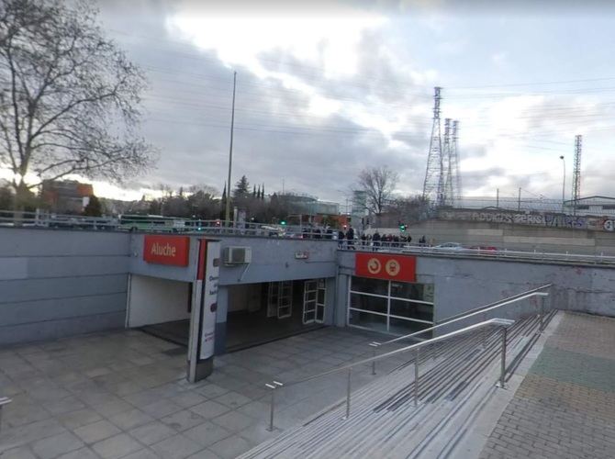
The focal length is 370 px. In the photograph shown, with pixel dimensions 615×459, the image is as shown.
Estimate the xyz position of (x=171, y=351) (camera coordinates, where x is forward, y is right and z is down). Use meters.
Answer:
(12.11, -4.48, 4.00)

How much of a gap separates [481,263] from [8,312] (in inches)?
646

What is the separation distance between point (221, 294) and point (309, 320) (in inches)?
261

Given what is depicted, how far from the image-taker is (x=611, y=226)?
1053 inches

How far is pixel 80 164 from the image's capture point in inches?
698

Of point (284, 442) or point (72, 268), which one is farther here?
point (72, 268)

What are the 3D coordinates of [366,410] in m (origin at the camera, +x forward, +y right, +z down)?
(6.13, 0.99, 3.02)

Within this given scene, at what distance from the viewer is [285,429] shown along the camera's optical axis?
7305 mm

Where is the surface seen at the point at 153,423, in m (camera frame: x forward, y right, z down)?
(7.30, -3.05, 3.85)

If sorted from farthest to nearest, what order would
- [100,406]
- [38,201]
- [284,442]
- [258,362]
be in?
[38,201] > [258,362] > [100,406] > [284,442]

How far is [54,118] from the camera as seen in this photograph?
54.6 feet

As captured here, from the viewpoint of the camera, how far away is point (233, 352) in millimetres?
12289

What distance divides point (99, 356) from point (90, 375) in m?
1.66

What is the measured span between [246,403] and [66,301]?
872cm

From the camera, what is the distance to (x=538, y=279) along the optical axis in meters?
12.7

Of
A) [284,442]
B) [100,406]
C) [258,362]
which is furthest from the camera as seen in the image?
[258,362]

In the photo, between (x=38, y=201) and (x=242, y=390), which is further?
(x=38, y=201)

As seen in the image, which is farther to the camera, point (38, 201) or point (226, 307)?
point (38, 201)

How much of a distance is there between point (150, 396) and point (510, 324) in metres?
7.84

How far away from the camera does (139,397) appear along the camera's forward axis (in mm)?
8484

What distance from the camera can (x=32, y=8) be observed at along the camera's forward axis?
594 inches

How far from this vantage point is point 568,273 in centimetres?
1198

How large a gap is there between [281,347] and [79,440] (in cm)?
737
